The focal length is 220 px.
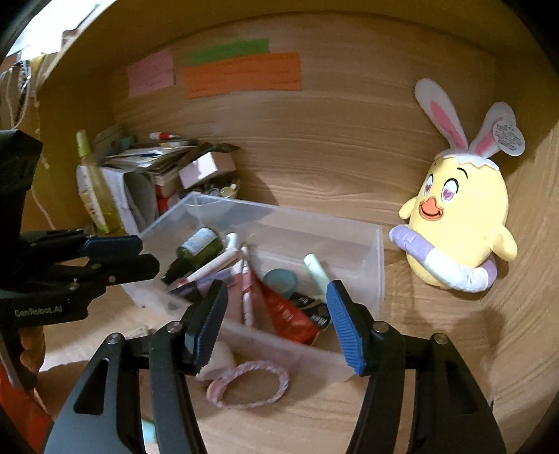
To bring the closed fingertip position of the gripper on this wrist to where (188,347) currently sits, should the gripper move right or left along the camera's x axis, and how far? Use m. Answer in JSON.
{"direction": "left", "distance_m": 0.033}

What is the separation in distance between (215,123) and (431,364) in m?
0.411

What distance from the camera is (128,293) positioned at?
20.7 cm

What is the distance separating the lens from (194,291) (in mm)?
214

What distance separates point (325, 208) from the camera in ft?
1.228

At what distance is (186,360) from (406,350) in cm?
8.2

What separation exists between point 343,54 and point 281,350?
0.356 meters

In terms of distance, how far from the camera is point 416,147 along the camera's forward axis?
0.260m

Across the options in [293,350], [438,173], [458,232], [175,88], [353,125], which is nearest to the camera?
[293,350]

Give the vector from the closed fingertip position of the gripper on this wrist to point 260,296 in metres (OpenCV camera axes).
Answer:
(-0.014, 0.020, 0.055)

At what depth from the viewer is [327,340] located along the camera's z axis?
0.197 meters

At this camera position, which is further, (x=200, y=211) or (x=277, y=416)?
(x=200, y=211)

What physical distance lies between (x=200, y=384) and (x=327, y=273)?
0.200 meters

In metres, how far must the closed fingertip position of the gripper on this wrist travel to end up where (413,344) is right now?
0.084

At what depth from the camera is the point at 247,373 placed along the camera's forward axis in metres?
0.172

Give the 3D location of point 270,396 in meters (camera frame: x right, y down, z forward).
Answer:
(-0.004, 0.148, 0.153)

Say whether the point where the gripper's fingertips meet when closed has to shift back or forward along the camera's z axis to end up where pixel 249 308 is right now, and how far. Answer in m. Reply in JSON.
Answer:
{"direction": "forward", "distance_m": 0.090}

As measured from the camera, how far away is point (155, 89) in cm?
32.0

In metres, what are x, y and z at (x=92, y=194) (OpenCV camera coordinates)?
(-0.324, -0.066, 0.276)

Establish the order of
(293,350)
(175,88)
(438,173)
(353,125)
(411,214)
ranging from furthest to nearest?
(175,88), (353,125), (411,214), (438,173), (293,350)

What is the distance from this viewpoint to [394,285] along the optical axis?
249mm

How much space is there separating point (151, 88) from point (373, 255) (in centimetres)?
49.8

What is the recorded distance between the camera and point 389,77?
21.5 centimetres

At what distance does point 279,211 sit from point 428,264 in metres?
0.182

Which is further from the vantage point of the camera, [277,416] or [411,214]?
[411,214]

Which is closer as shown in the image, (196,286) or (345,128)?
(196,286)

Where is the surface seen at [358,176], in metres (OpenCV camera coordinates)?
(0.135, -0.090, 0.323)
